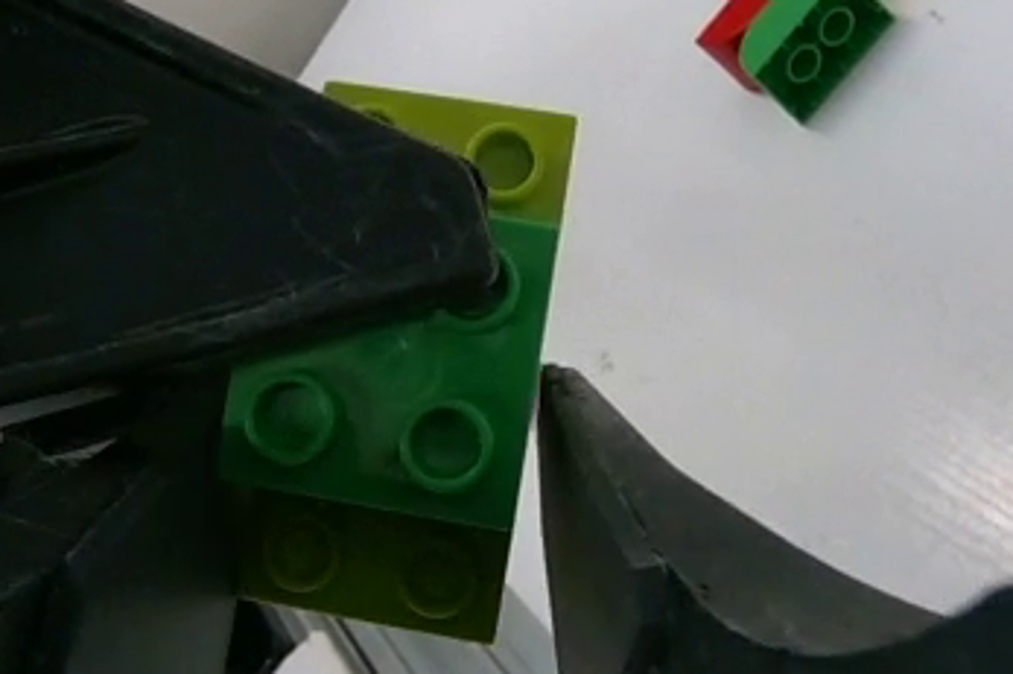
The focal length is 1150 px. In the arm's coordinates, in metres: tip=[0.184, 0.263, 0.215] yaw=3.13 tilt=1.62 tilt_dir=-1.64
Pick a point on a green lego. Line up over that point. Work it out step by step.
Green lego: at (316, 555)
Where the gripper would land: (392, 395)
Gap right in the picture ≈ -0.001 m
Gap up in the picture ≈ -0.027 m
Picture right, in the arm's axes = (cos(yaw), sin(yaw)) = (cos(3.13), sin(3.13)) = (-1.000, 0.012)
Picture up, in the arm's axes = (-sin(yaw), cos(yaw)) = (-0.012, -1.000)
Move = gap right × picture right + gap up × picture up = -0.001 × (-1.000, 0.012) + (-0.027) × (-0.012, -1.000) = (0.001, 0.027) m
Goal = tip + move = (0.184, 0.263) + (0.001, 0.027) = (0.185, 0.290) m
Length of the move = √(0.001² + 0.027²) = 0.027 m
Lined up before the move (within 0.02 m)? 0.027 ≥ 0.02, so no
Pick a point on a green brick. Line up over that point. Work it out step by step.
Green brick: at (810, 36)
Where the gripper would land: (392, 395)
Gap right in the picture ≈ 0.012 m
Gap up in the picture ≈ 0.231 m
Picture right, in the arm's axes = (cos(yaw), sin(yaw)) = (cos(3.13), sin(3.13)) = (-1.000, 0.012)
Picture up, in the arm's axes = (-sin(yaw), cos(yaw)) = (-0.012, -1.000)
Move = gap right × picture right + gap up × picture up = 0.012 × (-1.000, 0.012) + 0.231 × (-0.012, -1.000) = (-0.015, -0.231) m
Goal = tip + move = (0.184, 0.263) + (-0.015, -0.231) = (0.169, 0.032) m
Length of the move = √((-0.015)² + (-0.231)²) = 0.231 m
Lined up before the move (within 0.02 m)? 0.231 ≥ 0.02, so no
